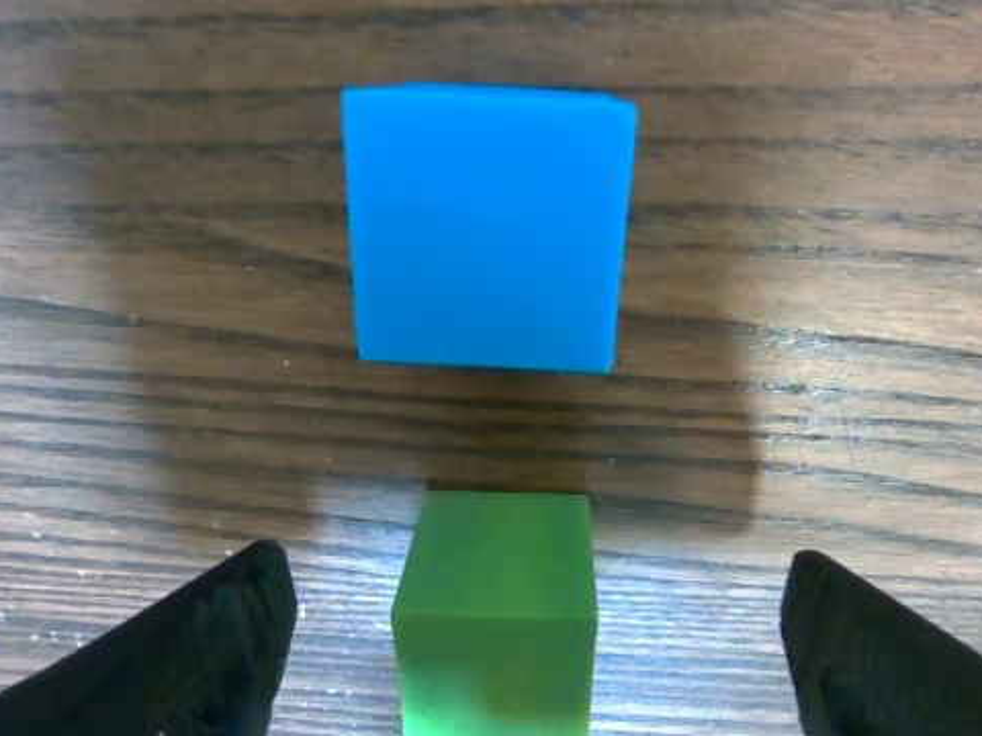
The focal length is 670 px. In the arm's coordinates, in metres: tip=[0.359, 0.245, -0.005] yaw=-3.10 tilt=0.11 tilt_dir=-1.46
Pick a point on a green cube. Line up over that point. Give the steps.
Green cube: at (494, 610)
Where the gripper would land: (535, 580)
Error right in the picture ≈ -0.006 m
Error up in the picture ≈ 0.007 m (measured parallel to the ground, though from here the point appears below the landing spot)
Picture right, in the arm's axes = (cos(yaw), sin(yaw)) = (cos(-3.10), sin(-3.10)) = (-0.999, -0.042)
Picture up, in the arm's axes = (-sin(yaw), cos(yaw)) = (0.042, -0.999)
Move = error right × picture right + error up × picture up = -0.006 × (-0.999, -0.042) + 0.007 × (0.042, -0.999) = (0.006, -0.007) m
Target = tip + move = (0.359, 0.245) + (0.006, -0.007) = (0.365, 0.238) m
Distance to move = √(0.006² + (-0.007)²) = 0.009 m
Lined up before the move (within 0.02 m)? 0.009 < 0.02, so yes
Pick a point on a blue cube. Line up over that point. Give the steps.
Blue cube: at (487, 225)
Where the gripper would land: (535, 580)
Error right in the picture ≈ -0.006 m
Error up in the picture ≈ 0.055 m
Picture right, in the arm's axes = (cos(yaw), sin(yaw)) = (cos(-3.10), sin(-3.10)) = (-0.999, -0.042)
Picture up, in the arm's axes = (-sin(yaw), cos(yaw)) = (0.042, -0.999)
Move = error right × picture right + error up × picture up = -0.006 × (-0.999, -0.042) + 0.055 × (0.042, -0.999) = (0.008, -0.055) m
Target = tip + move = (0.359, 0.245) + (0.008, -0.055) = (0.367, 0.190) m
Distance to move = √(0.008² + (-0.055)²) = 0.056 m
Lined up before the move (within 0.02 m)? 0.056 ≥ 0.02, so no
